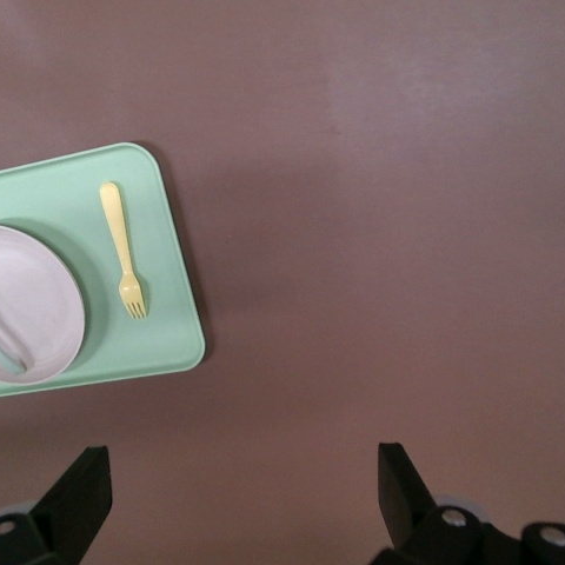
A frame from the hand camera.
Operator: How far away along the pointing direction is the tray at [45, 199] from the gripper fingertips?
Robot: roughly 355 mm
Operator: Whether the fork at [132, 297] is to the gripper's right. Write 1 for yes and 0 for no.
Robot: 0
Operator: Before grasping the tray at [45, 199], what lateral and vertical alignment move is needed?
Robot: left 240 mm; up 114 mm
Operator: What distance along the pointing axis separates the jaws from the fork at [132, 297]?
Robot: roughly 363 mm
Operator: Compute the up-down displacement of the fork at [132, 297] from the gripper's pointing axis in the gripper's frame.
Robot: up 3 mm
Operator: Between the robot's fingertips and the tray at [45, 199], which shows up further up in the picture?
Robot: the tray at [45, 199]
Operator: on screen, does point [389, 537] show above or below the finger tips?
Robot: below
